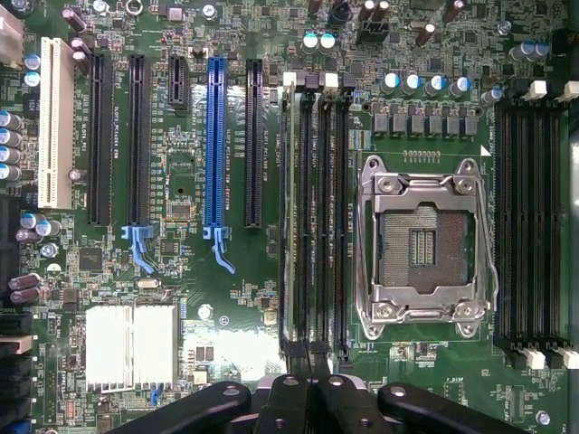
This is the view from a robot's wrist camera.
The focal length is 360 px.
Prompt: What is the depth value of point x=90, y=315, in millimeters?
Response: Close to 187 millimeters.

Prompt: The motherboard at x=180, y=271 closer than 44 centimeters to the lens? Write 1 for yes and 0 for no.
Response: 1

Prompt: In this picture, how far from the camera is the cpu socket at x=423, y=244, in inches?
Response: Estimated at 8.0 inches.

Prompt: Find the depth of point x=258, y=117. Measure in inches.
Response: It's roughly 7.7 inches from the lens.

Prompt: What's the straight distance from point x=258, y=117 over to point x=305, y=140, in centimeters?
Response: Around 2.9 centimeters.

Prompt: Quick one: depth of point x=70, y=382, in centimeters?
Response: Roughly 19.1 centimeters.

